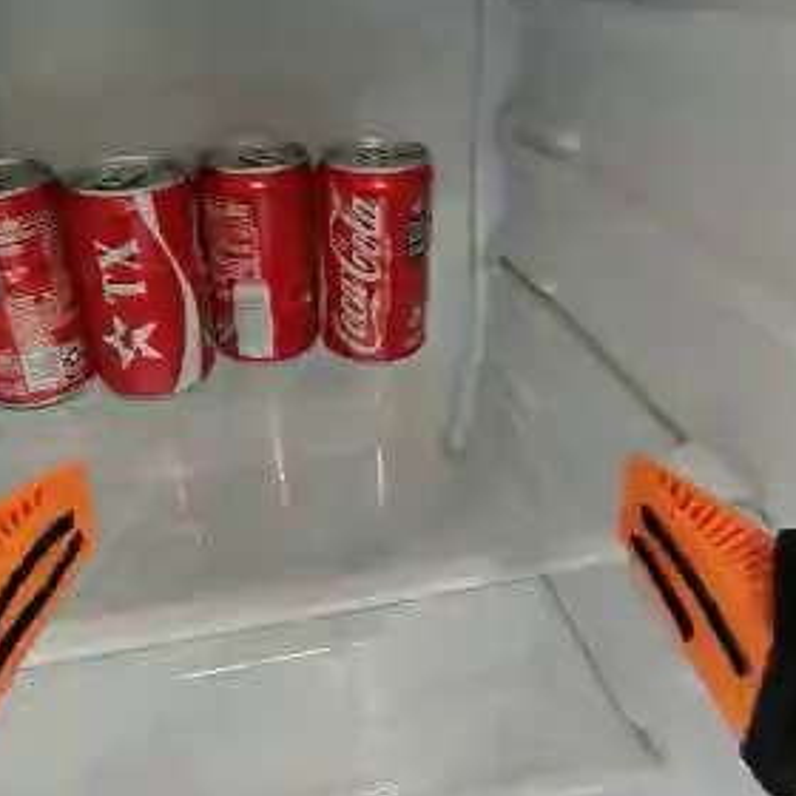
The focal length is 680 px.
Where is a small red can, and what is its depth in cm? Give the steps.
Location: (132, 203)
Endpoints: (77, 282), (202, 269)
Size in the image = sqrt((202 - 77)^2 + (282 - 269)^2) = 126 px
Physical size: about 5.4 cm
Depth = focal length * physical size / size in the image = 680 * 5.4 / 126 = 29.1 cm
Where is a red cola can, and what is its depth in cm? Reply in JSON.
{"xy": [257, 180], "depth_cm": 30.7}
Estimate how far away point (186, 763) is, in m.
0.352
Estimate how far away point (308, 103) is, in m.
0.406
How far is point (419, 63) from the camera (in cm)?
41.0
